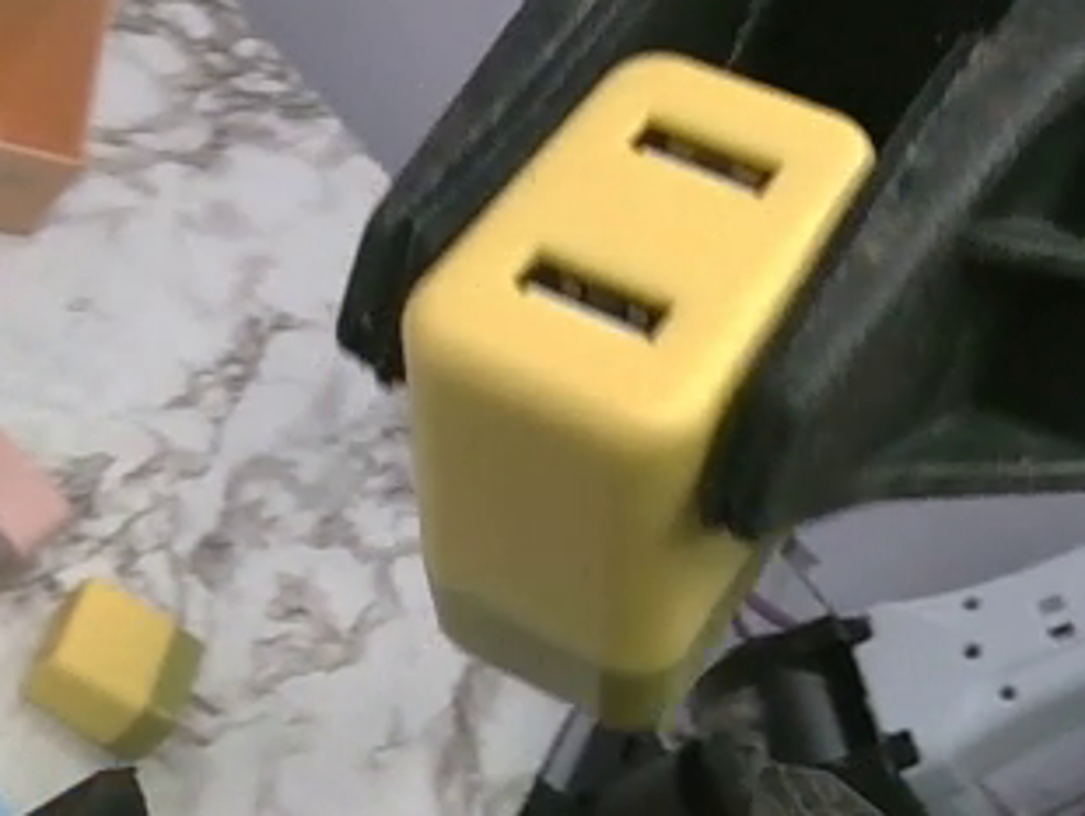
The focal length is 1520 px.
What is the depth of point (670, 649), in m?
0.133
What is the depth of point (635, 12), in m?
0.135
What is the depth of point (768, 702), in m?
0.534
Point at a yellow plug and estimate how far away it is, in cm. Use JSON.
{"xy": [628, 383], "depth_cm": 11.0}
